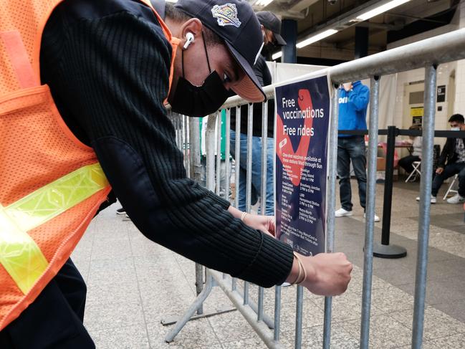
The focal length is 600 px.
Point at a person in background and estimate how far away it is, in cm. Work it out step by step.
Pixel: (256, 131)
Edges: (245, 210), (268, 12)
Size in pixels = sqrt((268 - 245)^2 + (210 - 12)^2) = 199 px
Real size ≈ 125.1 cm
Depth = focal length * real size / size in pixels = 600 * 125.1 / 199 = 377.2 cm
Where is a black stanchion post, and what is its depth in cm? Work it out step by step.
Pixel: (387, 202)
Edges: (387, 256), (390, 126)
Size in pixels = sqrt((390 - 387)^2 + (256 - 126)^2) = 130 px
Real size ≈ 92.4 cm
Depth = focal length * real size / size in pixels = 600 * 92.4 / 130 = 426.5 cm
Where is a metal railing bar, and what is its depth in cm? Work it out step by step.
Pixel: (262, 183)
Edges: (260, 319), (264, 102)
Size in pixels = sqrt((264 - 260)^2 + (319 - 102)^2) = 217 px
Real size ≈ 95.4 cm
Depth = focal length * real size / size in pixels = 600 * 95.4 / 217 = 263.8 cm
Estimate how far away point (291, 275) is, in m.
2.12
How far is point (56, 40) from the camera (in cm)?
196.5
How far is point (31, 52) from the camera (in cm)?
196.0
